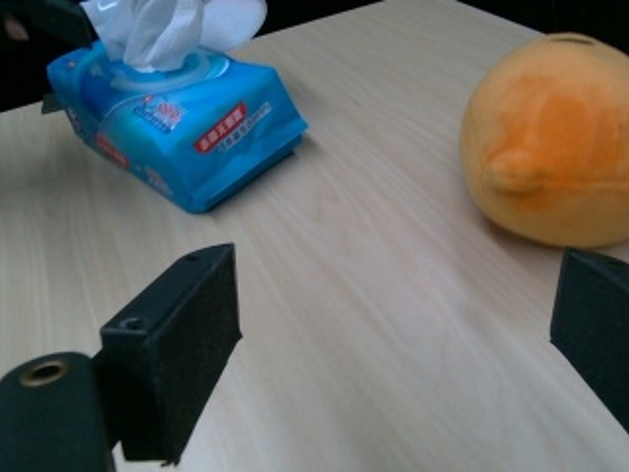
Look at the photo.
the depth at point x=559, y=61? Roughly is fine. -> 0.22 m
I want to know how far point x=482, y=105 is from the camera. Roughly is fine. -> 0.24 m
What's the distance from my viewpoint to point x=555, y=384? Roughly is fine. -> 0.20 m
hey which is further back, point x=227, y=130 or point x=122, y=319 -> point x=227, y=130
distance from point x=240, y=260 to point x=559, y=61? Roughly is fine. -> 0.22 m
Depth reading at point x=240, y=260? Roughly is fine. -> 0.29 m
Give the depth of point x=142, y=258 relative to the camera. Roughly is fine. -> 0.30 m
